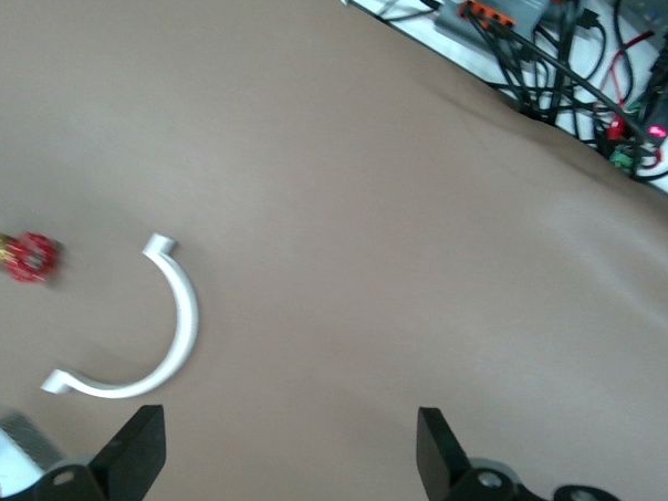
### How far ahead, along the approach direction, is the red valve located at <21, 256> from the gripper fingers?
25.2 cm ahead.

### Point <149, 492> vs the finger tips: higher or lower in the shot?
Point <149, 492> is lower in the shot.

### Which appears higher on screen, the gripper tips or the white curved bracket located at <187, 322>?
In the 2D image, the white curved bracket located at <187, 322> appears higher than the gripper tips.

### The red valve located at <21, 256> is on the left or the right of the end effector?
Left, judging by the image.

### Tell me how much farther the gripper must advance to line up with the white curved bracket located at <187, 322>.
27.6 cm ahead.

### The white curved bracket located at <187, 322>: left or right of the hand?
Left, judging by the image.

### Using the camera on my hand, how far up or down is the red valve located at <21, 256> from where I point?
Around 5.2 cm up, I think.

